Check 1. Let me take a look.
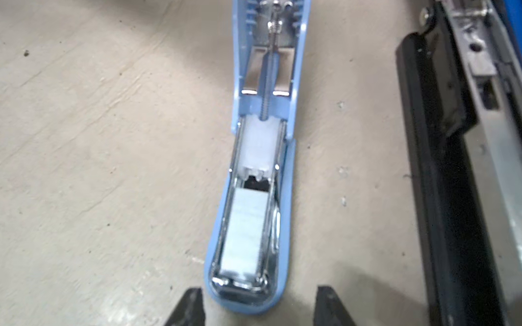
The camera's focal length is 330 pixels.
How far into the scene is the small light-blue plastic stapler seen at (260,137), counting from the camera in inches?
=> The camera is 4.6 in from the small light-blue plastic stapler seen at (260,137).
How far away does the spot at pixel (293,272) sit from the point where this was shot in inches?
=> Looks like 4.7 in.
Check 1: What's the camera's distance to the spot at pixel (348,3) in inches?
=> That's 5.8 in.
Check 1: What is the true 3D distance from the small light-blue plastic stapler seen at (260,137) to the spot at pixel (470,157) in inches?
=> It's about 2.6 in.
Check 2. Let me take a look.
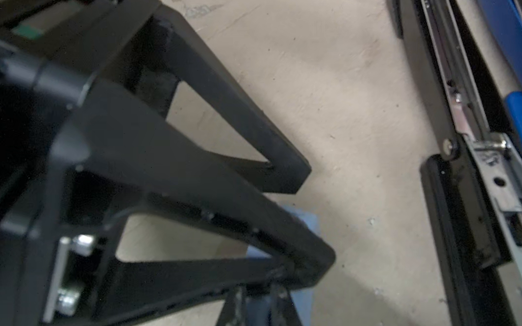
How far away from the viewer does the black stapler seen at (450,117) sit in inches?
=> Approximately 5.3 in.
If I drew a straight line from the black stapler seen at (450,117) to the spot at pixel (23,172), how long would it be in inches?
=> roughly 5.7 in
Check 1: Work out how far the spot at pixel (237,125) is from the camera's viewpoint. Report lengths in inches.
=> About 4.7 in from the camera.
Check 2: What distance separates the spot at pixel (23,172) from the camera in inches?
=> It's 2.7 in away.
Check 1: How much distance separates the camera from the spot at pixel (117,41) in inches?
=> 6.3 in, roughly.
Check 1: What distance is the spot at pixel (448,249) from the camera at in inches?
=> Looks like 4.2 in.
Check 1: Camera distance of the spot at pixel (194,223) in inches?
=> It's about 5.1 in away.
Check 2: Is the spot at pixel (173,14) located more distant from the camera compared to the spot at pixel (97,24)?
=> Yes.
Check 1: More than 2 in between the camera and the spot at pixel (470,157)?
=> Yes.
